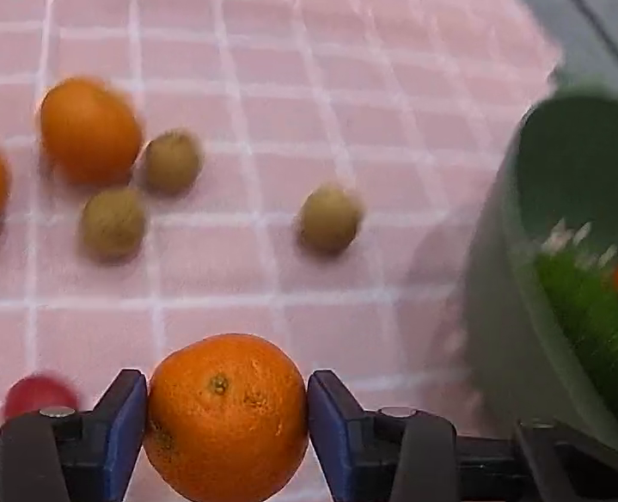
Do you think point (192, 260) or point (101, 364) is closer to the camera? Tell me briefly.
Answer: For point (192, 260) versus point (101, 364), closer to the camera is point (101, 364).
Do you think point (568, 333) or point (540, 373) is closer to the camera? Tell me briefly.
Answer: For point (568, 333) versus point (540, 373), closer to the camera is point (540, 373).
Do you think point (213, 378) or point (157, 326) is closer to the camera? Tell me briefly.
Answer: For point (213, 378) versus point (157, 326), closer to the camera is point (213, 378).
distance camera point (40, 346)
Tell me briefly.
Answer: From where the picture was taken, point (40, 346) is about 211 mm away.
